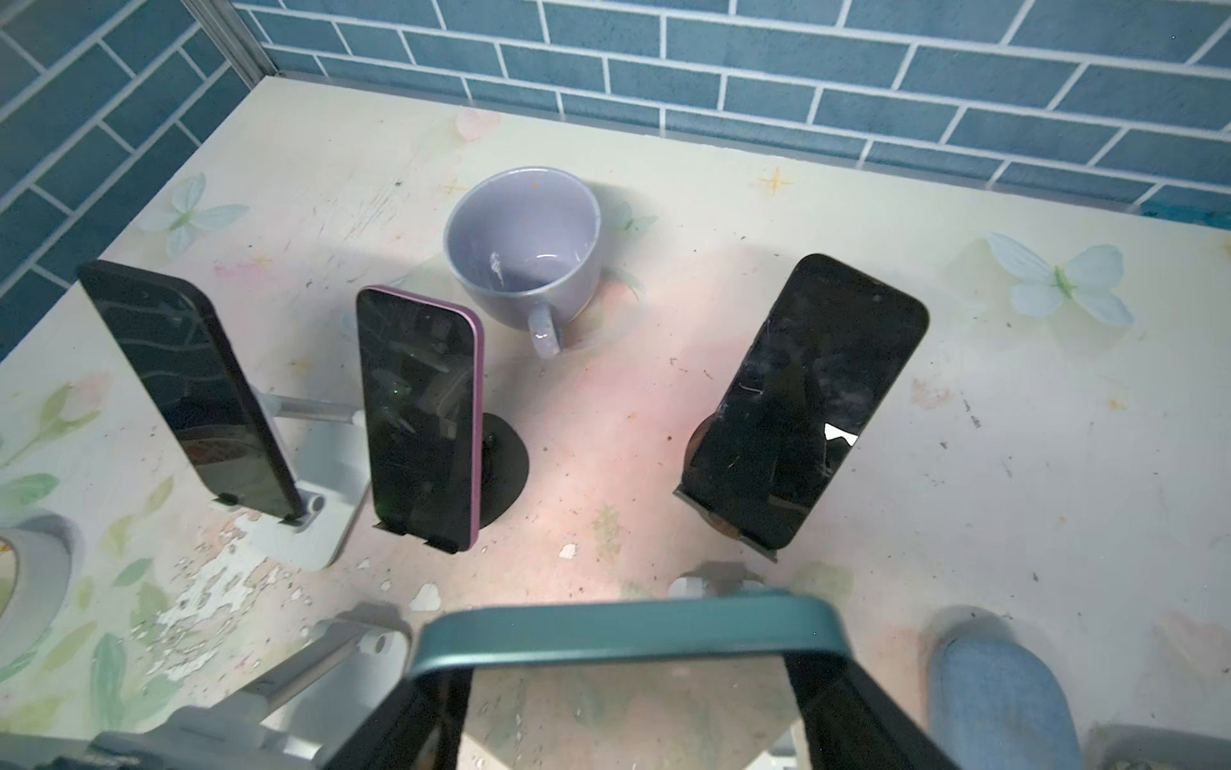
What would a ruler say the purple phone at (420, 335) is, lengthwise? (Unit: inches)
5.7

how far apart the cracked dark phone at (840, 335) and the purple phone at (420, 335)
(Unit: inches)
8.7

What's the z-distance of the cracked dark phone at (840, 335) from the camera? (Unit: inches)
9.1

